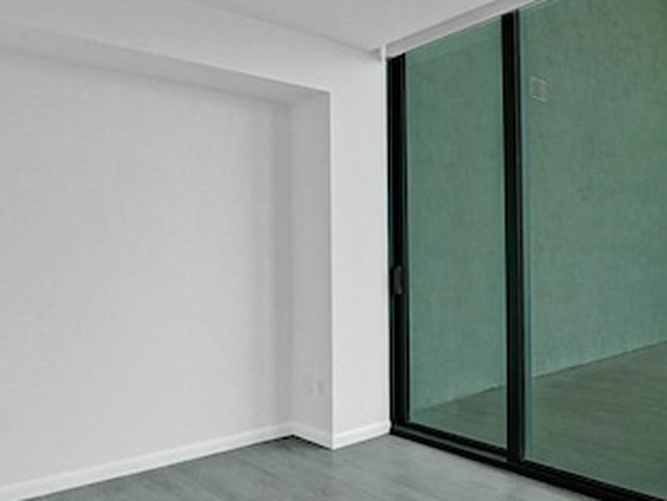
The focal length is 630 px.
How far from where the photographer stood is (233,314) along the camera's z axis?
3975 mm

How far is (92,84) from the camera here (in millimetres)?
3359

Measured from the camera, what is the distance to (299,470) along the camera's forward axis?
141 inches

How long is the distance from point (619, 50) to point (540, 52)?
45 cm

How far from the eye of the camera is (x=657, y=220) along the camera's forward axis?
3.04m

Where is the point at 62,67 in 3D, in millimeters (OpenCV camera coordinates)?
(-1429, -963, 3265)

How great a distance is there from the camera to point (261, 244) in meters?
4.11

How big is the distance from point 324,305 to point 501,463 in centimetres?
139

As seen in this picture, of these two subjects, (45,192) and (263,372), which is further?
(263,372)

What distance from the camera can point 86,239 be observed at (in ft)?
11.0

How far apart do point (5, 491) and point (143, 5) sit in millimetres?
2508

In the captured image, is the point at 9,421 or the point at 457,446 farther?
the point at 457,446

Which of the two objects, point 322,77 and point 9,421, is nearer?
point 9,421

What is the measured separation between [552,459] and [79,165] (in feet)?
9.84

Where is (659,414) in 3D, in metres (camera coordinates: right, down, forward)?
(1.55, 0.79, 3.07)

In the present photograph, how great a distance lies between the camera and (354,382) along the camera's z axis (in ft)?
13.5

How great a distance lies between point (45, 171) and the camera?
126 inches

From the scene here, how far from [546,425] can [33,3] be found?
3.34 m

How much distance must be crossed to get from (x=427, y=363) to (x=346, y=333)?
2.00 feet

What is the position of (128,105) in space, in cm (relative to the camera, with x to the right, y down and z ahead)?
(-115, -81, 349)

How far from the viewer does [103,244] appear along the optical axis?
3.40 meters
